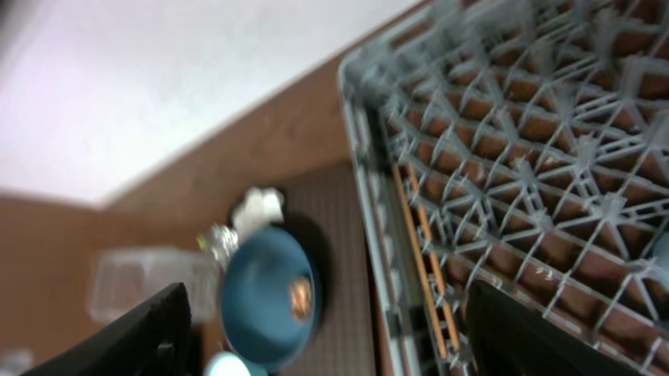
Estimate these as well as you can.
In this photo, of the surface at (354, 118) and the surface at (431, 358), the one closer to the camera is the surface at (431, 358).
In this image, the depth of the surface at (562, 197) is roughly 33.9 centimeters.
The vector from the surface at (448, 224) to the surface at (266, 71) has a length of 42.2 centimeters.
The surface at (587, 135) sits 34.3 centimeters from the camera.
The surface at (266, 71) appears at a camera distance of 62.0 centimeters.
